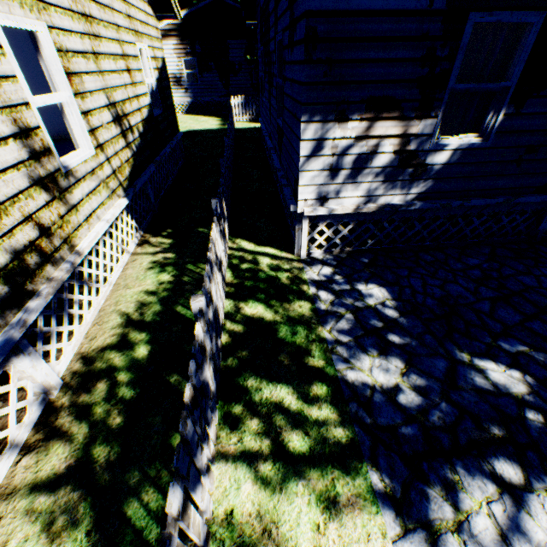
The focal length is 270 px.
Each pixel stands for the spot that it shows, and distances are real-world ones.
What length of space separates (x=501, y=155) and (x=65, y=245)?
684cm

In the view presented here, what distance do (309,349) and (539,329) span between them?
3.34 m

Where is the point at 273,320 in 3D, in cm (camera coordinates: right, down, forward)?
(-1, 72, 416)

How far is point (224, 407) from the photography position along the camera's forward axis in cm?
312

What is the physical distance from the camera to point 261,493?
2486 mm

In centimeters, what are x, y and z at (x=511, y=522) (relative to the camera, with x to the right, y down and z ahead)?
(200, 209, 230)

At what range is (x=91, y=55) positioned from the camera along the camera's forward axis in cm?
460

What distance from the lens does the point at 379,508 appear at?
94.0 inches

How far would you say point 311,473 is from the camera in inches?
102

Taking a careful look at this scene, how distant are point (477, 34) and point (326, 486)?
19.5ft

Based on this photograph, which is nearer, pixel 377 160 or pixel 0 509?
pixel 0 509

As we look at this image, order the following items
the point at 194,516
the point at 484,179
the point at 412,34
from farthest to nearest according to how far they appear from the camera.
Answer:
the point at 484,179 > the point at 412,34 > the point at 194,516

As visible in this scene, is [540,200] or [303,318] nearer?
[303,318]

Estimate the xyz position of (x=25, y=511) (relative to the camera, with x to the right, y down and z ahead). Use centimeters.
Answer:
(-219, 210, 242)

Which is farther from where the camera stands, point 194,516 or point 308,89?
point 308,89

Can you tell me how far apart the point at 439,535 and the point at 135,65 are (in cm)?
955

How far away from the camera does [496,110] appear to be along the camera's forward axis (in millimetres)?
4188

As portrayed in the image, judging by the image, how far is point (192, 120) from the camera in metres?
19.6

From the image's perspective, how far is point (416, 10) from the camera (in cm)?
337

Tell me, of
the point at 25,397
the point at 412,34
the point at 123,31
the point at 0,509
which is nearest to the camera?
the point at 0,509

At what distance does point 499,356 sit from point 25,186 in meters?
6.10

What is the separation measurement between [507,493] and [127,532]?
3327mm

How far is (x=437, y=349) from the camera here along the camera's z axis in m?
3.69
